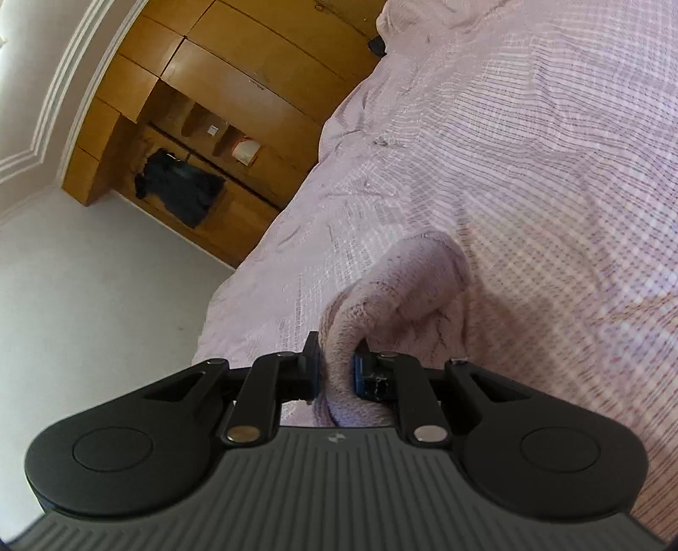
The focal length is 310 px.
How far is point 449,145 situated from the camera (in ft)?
1.310

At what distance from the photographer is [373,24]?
2.107 m

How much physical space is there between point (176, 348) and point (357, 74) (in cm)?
281.9

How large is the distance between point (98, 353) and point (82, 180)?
2.014 meters

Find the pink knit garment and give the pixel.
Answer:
(393, 288)

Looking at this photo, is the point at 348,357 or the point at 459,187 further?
the point at 459,187

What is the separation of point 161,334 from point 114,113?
7.168 ft

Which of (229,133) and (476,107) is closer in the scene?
(476,107)

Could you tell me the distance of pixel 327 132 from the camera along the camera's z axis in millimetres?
1199

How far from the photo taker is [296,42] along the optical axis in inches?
84.48

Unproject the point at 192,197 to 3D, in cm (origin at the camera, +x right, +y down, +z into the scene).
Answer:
(-156.2, -72.4, 308.8)

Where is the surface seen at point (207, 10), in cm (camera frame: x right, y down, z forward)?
(-112.6, -220.6, 188.2)

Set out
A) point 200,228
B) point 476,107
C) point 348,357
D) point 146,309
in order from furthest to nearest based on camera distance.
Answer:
point 200,228 → point 146,309 → point 476,107 → point 348,357

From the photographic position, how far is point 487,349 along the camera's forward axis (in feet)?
0.690

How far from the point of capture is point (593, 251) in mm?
166

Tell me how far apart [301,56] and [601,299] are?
2758mm

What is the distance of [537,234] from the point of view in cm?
22.0

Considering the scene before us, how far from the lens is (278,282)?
0.805 metres
